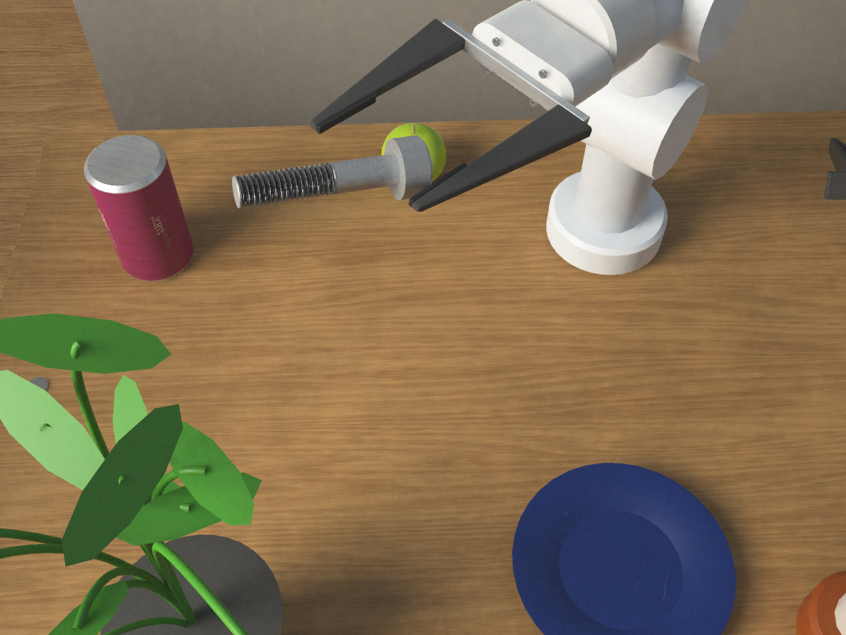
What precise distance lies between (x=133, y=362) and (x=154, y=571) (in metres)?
0.28

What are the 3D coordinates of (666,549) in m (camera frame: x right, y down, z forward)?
(0.180, 0.171, 0.692)

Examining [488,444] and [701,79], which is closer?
[488,444]

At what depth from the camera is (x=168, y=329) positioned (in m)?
0.81

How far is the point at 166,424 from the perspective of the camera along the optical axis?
0.34m

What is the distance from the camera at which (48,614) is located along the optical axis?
0.67m

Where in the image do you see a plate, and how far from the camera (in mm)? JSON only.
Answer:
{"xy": [622, 557], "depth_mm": 689}

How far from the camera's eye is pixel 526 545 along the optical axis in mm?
685

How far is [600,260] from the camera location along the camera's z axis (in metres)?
0.83

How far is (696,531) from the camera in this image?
69.3cm

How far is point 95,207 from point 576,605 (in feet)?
1.88

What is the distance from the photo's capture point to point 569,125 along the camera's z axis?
50.0 cm

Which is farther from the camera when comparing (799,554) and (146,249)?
(146,249)

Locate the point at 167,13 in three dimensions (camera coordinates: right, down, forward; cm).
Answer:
(-30.0, -35.7, 110.1)

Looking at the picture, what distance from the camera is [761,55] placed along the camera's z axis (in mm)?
1187

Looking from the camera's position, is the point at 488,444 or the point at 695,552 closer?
the point at 695,552

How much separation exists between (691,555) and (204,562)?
1.141ft

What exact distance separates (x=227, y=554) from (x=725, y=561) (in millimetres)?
353
